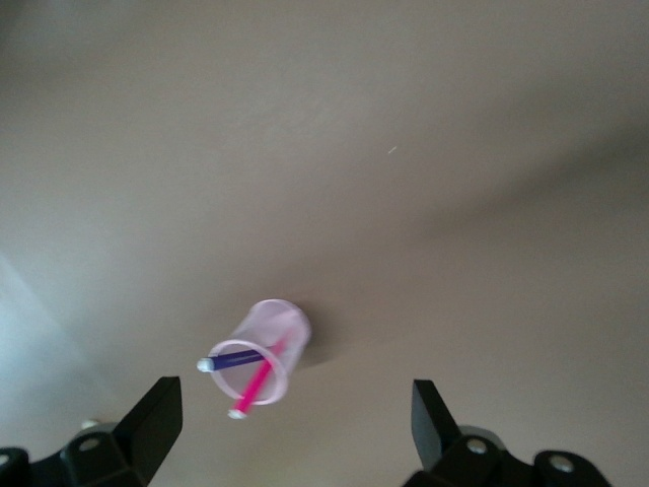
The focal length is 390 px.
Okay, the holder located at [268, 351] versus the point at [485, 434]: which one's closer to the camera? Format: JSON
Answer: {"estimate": "holder located at [268, 351]"}
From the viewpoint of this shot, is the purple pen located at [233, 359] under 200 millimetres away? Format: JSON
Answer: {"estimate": false}
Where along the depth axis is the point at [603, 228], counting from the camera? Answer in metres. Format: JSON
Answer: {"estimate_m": 0.371}
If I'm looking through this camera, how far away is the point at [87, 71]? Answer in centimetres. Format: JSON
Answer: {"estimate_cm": 47.0}
